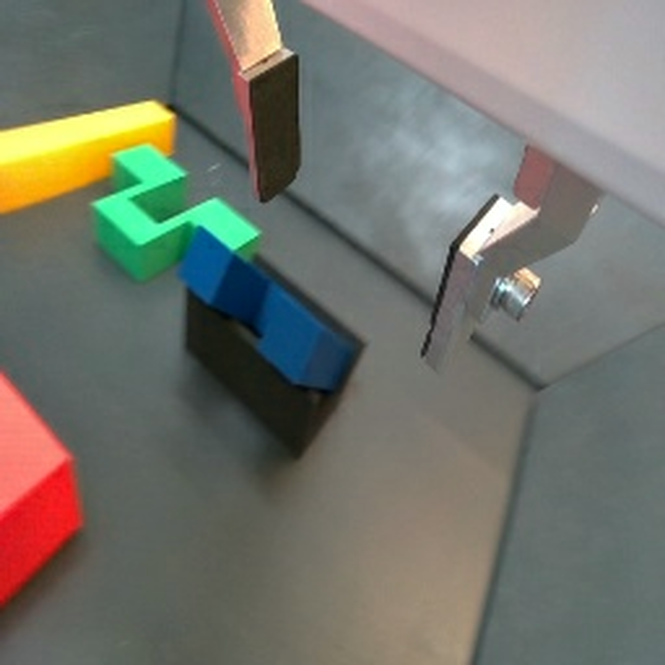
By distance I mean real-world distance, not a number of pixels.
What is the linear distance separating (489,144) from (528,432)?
251mm

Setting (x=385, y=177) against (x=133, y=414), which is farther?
(x=385, y=177)

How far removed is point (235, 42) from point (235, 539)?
0.674 ft

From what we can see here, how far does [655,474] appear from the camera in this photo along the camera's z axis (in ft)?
0.935

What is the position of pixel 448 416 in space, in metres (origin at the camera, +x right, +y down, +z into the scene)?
(0.111, 0.055, 0.365)

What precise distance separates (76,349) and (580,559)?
1.202 ft

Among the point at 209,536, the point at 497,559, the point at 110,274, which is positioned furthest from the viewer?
the point at 110,274

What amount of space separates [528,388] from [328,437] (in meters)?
0.236

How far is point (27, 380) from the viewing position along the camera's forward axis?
0.274 meters

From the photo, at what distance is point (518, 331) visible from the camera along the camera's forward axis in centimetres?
43.3

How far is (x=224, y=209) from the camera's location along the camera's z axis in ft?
1.330

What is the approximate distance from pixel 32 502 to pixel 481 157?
475 mm

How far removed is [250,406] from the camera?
0.305 metres

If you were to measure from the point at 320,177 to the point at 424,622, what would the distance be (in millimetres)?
383

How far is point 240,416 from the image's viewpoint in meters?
0.304

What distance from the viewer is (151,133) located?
46.3cm

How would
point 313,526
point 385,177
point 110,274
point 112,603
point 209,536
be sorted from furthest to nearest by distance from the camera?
point 385,177 > point 110,274 > point 313,526 > point 209,536 > point 112,603

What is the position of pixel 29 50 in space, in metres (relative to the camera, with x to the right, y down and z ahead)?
(-0.314, -0.228, 0.430)

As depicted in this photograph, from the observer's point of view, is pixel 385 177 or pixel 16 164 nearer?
pixel 16 164

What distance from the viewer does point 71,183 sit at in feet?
1.323

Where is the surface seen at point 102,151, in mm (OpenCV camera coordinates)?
(-231, -143, 419)

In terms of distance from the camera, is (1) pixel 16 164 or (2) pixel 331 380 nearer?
(2) pixel 331 380

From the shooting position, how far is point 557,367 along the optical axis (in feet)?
1.381
